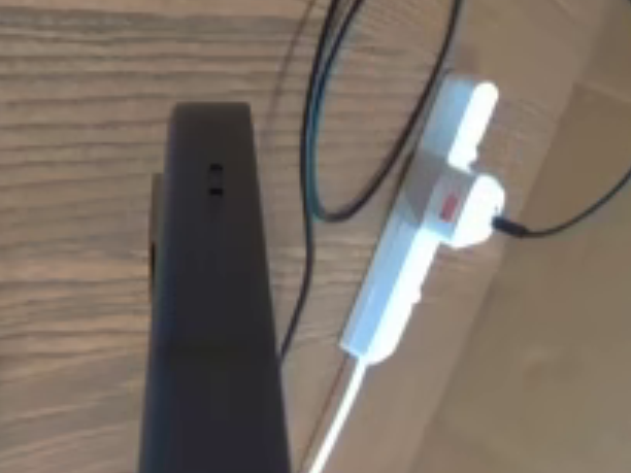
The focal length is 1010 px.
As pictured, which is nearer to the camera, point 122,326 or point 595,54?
point 122,326

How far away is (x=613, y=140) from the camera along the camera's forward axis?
3.381 feet

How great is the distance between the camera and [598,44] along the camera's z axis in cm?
103.0

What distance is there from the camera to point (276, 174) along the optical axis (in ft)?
1.671

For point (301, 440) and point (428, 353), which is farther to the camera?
point (428, 353)

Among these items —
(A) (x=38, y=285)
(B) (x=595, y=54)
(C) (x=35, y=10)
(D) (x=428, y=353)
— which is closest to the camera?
(C) (x=35, y=10)

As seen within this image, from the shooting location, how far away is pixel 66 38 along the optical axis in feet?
1.059

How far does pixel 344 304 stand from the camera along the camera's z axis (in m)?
0.690

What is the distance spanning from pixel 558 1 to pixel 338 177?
362 mm

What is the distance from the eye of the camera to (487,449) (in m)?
1.088

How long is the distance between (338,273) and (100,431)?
231 mm

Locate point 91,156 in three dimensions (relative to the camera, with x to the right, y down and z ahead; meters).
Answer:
(-0.083, -0.030, 0.363)

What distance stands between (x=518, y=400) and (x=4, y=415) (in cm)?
77.0

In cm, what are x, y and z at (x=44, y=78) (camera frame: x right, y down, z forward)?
(-8.9, -5.2, 32.2)

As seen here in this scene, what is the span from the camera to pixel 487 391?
3.566 ft

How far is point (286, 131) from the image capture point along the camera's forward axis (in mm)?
499

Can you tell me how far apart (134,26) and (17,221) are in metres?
0.081

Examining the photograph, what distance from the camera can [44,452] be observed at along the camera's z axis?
1.394ft

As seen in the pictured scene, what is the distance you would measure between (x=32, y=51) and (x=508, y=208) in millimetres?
757

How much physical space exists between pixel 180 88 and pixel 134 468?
21.2 cm

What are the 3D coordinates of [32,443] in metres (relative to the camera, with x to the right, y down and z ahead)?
(-0.118, 0.086, 0.413)

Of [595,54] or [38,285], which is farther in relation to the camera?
[595,54]

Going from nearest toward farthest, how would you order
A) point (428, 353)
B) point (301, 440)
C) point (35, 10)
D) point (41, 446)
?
1. point (35, 10)
2. point (41, 446)
3. point (301, 440)
4. point (428, 353)
